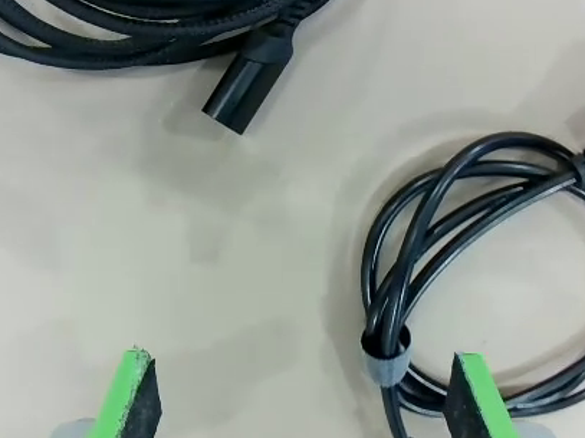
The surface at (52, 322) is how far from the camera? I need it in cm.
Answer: 18 centimetres
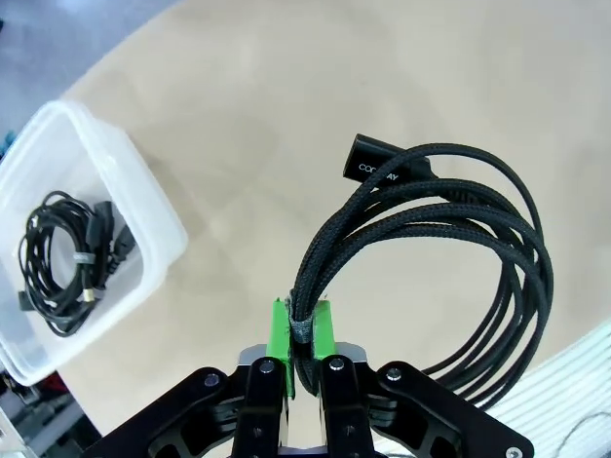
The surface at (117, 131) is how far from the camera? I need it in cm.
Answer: 34 centimetres
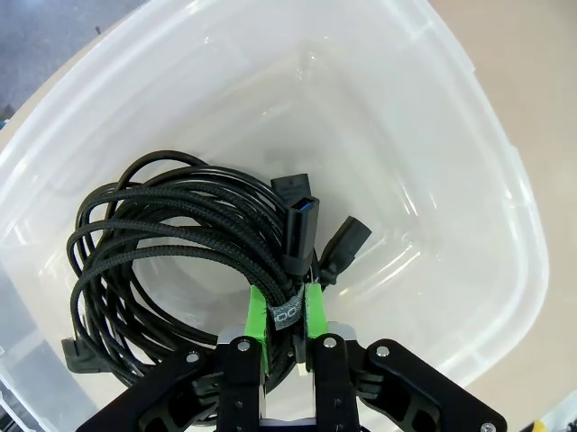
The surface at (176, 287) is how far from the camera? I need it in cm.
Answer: 23 centimetres
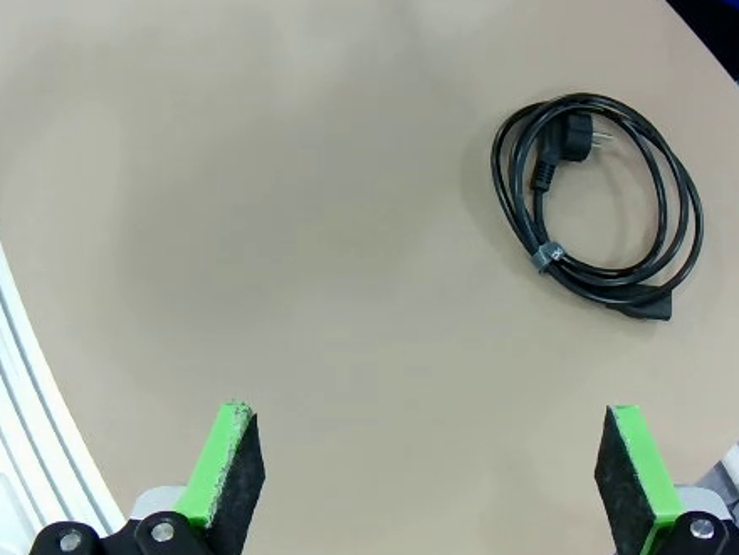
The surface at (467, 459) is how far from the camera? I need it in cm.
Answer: 37 centimetres
